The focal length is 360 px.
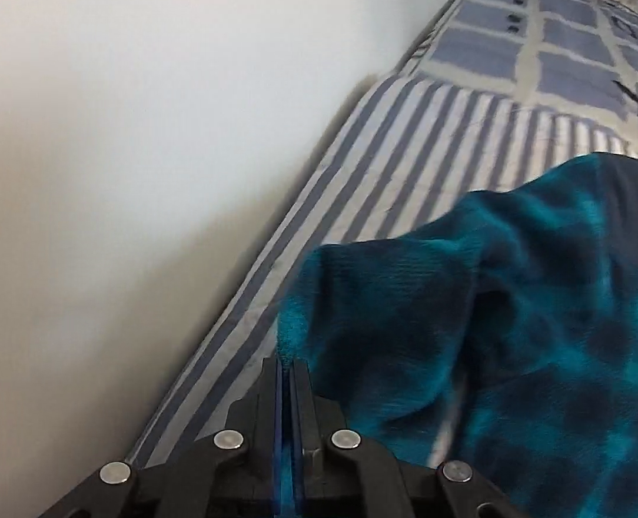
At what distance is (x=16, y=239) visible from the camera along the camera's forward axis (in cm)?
14.0

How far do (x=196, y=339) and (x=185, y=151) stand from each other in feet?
0.481

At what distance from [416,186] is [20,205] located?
27.2cm

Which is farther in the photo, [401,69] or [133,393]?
[401,69]

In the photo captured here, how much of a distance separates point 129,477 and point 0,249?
0.517 ft

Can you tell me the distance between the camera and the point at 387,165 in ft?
0.972

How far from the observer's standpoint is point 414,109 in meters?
0.323

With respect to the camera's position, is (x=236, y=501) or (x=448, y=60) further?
(x=448, y=60)

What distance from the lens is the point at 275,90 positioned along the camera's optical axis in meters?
0.261

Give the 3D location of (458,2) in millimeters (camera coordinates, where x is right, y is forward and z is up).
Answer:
(261, 489, 450)

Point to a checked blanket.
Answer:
[564,39]

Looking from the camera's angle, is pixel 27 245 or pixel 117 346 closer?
pixel 27 245

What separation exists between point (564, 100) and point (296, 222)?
344 millimetres

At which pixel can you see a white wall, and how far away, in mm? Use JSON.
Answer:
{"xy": [39, 128], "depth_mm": 133}

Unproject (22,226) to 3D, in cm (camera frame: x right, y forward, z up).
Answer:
(-15.3, 14.2, 1.8)

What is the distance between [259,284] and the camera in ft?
0.875

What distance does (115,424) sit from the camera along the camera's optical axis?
0.741 ft

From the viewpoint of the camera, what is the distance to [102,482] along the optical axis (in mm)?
52

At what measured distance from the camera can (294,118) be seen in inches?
11.42
